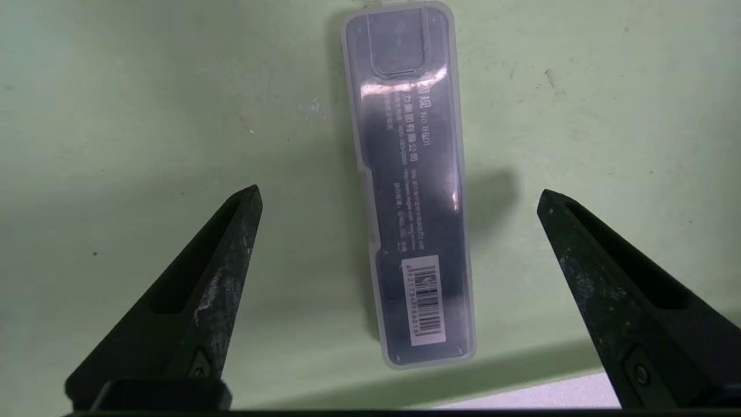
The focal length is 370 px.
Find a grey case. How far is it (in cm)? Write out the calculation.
Location: (410, 191)
Edges: (366, 189), (464, 180)
Size in pixels = √((464 - 366)² + (189 - 180)²) = 98 px
True size ≈ 3.4 cm
Depth = focal length × true size / size in pixels = 370 × 3.4 / 98 = 12.8 cm
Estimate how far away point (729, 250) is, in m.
0.149
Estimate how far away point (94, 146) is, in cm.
13.5
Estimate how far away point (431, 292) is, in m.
0.134
